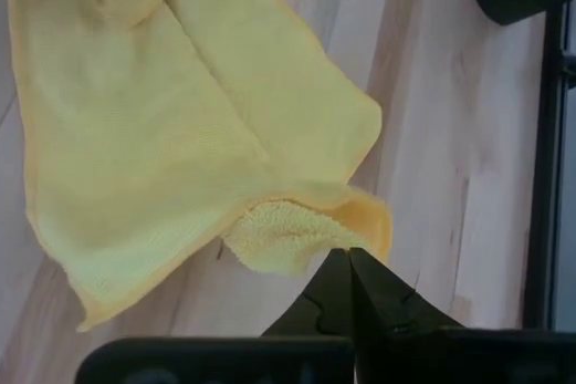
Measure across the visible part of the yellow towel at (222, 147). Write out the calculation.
Real span ≈ 22.9 cm
Opposite edges: (25, 167), (377, 133)
Apparent span = √((377 - 25)² + (167 - 133)²) = 354 px
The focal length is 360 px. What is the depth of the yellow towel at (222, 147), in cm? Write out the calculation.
Depth = focal length · real span / apparent span = 360 · 22.9 / 354 = 23.3 cm
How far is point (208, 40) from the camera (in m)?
0.247
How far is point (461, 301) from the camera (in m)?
0.323
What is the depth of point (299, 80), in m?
0.267
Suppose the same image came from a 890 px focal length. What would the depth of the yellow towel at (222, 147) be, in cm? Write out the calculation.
Depth = focal length · real span / apparent span = 890 · 22.9 / 354 = 57.6 cm
